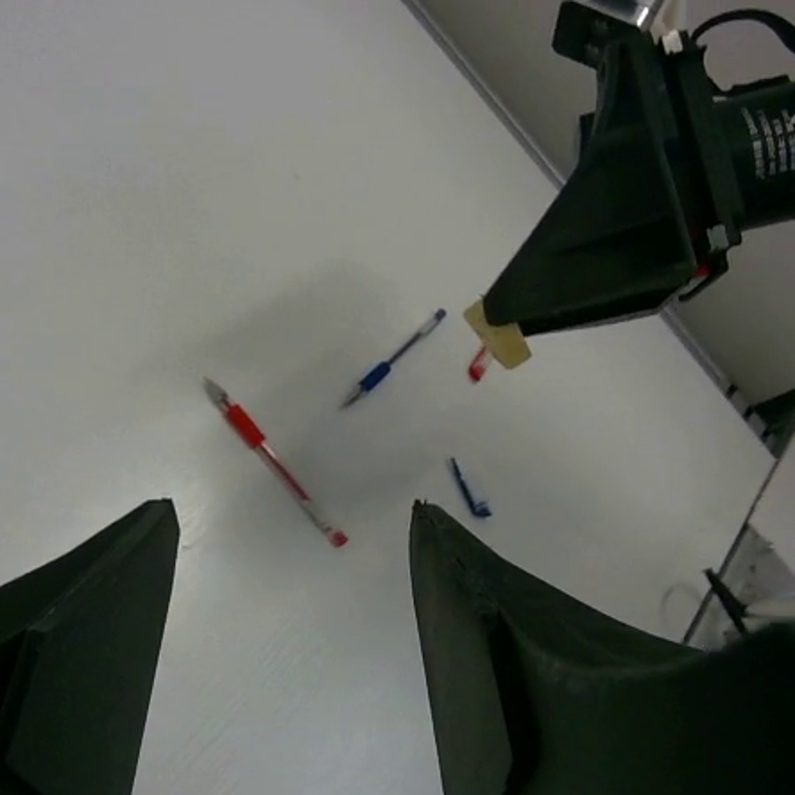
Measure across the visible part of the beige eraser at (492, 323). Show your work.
Real size: about 3.2 cm
Edges: (476, 302), (521, 362)
Size in pixels = sqrt((521 - 476)^2 + (362 - 302)^2) = 75 px
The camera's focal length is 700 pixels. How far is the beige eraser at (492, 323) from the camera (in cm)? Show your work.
Distance = focal length * real size / size in pixels = 700 * 3.2 / 75 = 29.9 cm
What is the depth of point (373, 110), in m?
0.63
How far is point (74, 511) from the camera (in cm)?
38.9
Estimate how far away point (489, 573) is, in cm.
10.0
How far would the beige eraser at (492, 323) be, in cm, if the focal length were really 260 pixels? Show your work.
Distance = focal length * real size / size in pixels = 260 * 3.2 / 75 = 11.1 cm
